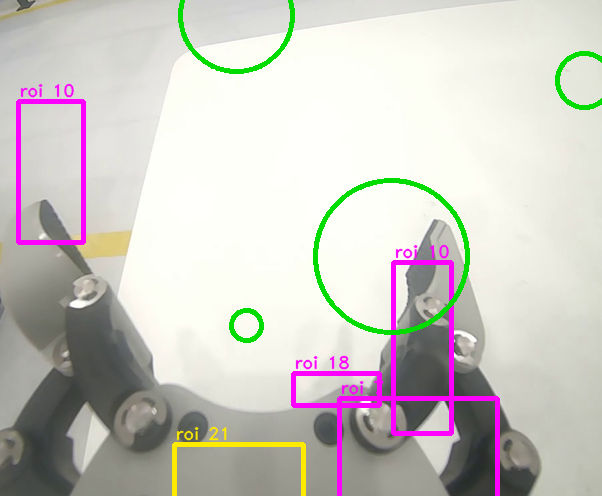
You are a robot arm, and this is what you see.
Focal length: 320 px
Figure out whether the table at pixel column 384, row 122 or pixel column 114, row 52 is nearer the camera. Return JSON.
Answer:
{"estimate": "table at pixel column 384, row 122"}
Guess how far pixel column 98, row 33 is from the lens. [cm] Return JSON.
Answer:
{"estimate_cm": 194}
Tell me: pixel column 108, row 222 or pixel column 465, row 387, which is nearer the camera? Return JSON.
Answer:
{"estimate": "pixel column 465, row 387"}
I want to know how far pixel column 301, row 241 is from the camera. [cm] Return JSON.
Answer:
{"estimate_cm": 30}
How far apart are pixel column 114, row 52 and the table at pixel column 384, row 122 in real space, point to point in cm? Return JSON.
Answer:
{"estimate_cm": 222}
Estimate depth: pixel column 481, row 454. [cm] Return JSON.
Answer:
{"estimate_cm": 8}
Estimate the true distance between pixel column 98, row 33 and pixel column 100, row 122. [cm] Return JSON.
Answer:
{"estimate_cm": 109}
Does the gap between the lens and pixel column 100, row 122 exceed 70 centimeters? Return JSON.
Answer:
{"estimate": true}
